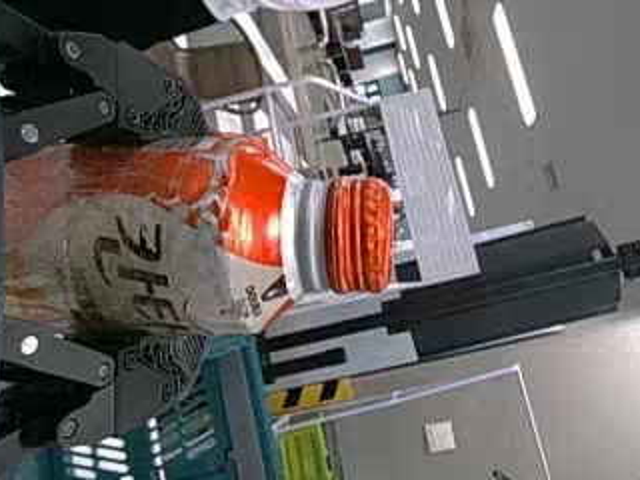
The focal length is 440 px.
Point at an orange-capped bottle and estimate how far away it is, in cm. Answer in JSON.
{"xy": [177, 235], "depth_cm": 12.5}
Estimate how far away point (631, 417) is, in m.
1.95
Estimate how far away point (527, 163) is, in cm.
448.9
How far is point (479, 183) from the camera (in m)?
6.14
